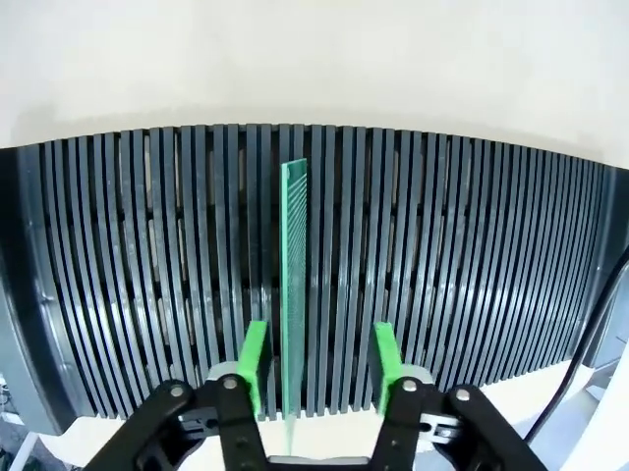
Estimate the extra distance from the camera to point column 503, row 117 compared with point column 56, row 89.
5.3 centimetres
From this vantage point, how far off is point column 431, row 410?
9.6 centimetres
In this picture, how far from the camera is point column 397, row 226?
18.9 centimetres
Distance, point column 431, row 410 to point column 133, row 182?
16.4 centimetres
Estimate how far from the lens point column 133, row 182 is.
15.9 centimetres
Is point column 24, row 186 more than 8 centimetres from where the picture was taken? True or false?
true
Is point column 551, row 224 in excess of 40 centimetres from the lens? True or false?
false
